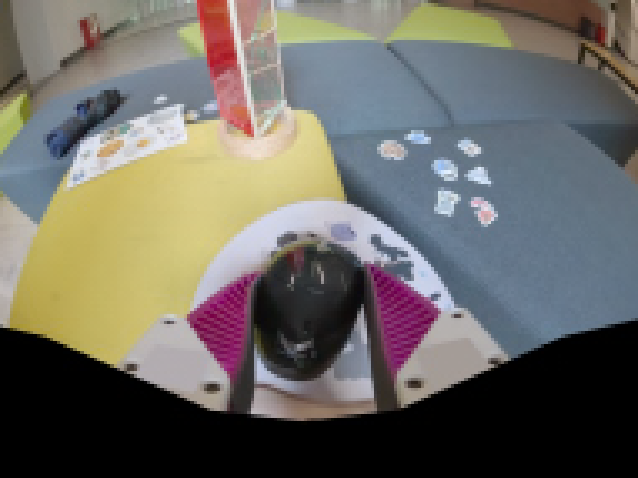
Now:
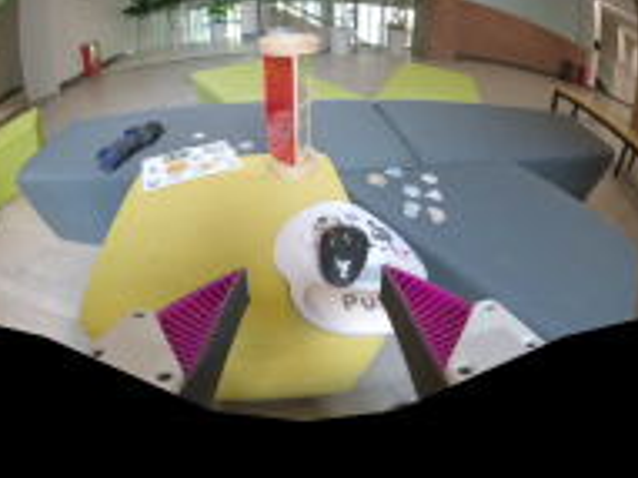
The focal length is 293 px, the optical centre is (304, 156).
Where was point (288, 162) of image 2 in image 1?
[245, 131]
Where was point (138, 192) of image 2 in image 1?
[63, 188]
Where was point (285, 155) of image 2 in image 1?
[239, 121]
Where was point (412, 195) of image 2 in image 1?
[446, 176]
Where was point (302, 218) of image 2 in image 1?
[254, 236]
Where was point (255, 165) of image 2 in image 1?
[205, 138]
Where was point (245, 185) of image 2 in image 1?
[183, 172]
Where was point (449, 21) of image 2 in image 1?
out of view
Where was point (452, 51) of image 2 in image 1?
out of view
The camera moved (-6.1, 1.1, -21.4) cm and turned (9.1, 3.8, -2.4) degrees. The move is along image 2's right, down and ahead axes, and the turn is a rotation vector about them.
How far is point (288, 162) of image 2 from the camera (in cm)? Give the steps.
Same point in image 1: (245, 131)
Lens distortion: small
Without the rotation = (245, 131) rotated by (-9.1, -3.8, 2.4) degrees = (225, 175)
Shift in x = 225 - 288 = -63 px
Pixels from centre = 225 - 304 = -79 px
Depth = (focal length * move right - pixels from centre * move ahead) / shift = (293 * (-6.1) - (-79) * (-21.4)) / (-63) = (-1787.3 - 1690.6) / (-63) = -3477.9 / (-63) = 55.2 cm
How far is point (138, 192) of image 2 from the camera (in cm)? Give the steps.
Same point in image 1: (63, 188)
Lens distortion: too large to triangulate
Estimated depth: about 50.2 cm
